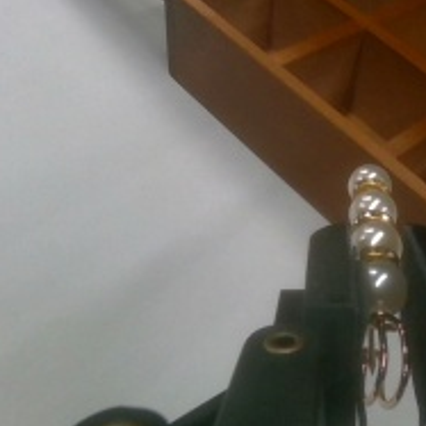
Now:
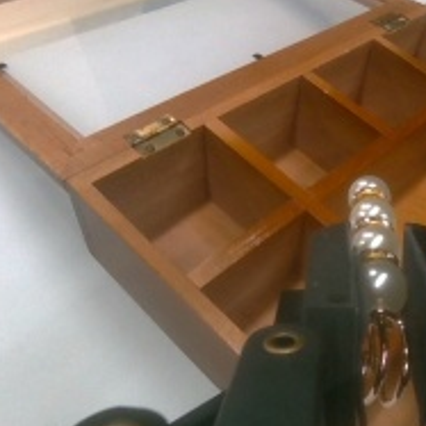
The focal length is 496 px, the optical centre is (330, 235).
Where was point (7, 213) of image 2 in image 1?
[97, 38]
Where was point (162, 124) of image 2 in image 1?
out of view
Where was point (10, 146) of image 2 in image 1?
out of view
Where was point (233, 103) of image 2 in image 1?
out of view
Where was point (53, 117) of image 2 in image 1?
out of view
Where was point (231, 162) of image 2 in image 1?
out of view
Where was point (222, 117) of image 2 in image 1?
out of view
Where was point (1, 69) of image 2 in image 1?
out of view
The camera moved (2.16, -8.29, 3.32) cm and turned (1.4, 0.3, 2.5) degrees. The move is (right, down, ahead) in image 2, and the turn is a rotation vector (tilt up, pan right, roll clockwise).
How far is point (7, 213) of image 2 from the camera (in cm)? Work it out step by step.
Same point in image 1: (97, 38)
Lens distortion: small
With the camera's turn undone = (97, 38) rotated by (-1.4, -0.3, -2.5) degrees = (88, 62)
Shift in y = 62 - 213 = -151 px
Pixels from centre = 62 - 235 = -173 px
Depth = (focal length * move down - pixels from centre * move ahead) / shift = (496 * (-8.29) - (-173) * 3.32) / (-151) = (-4111.84 - (-574.36)) / (-151) = -3537.48 / (-151) = 23.4 cm
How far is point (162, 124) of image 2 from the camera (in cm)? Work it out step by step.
Same point in image 1: out of view, so can't triangulate
Depth: about 21.8 cm
